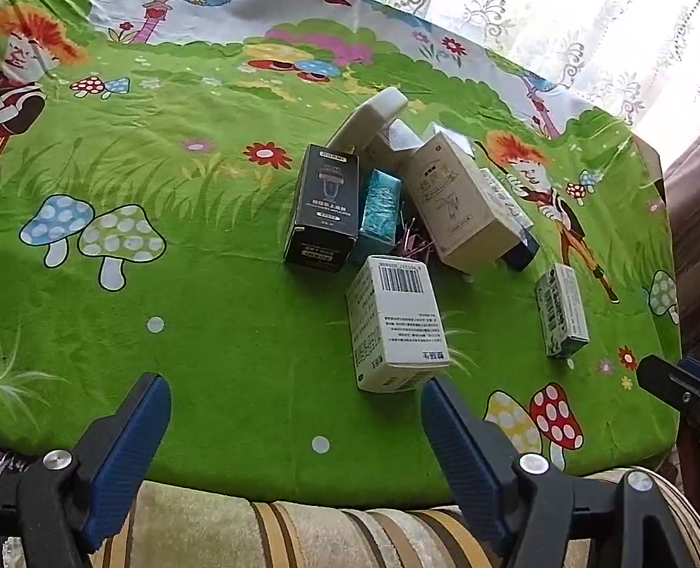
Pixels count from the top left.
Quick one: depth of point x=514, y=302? ~32.3 cm.
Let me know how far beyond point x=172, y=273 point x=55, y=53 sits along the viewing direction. ~6.2 cm.
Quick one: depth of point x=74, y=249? ~21.0 cm.
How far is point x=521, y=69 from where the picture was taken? ~61.0 cm.
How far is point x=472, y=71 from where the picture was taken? ~55.5 cm.
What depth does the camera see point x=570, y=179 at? ~50.9 cm.
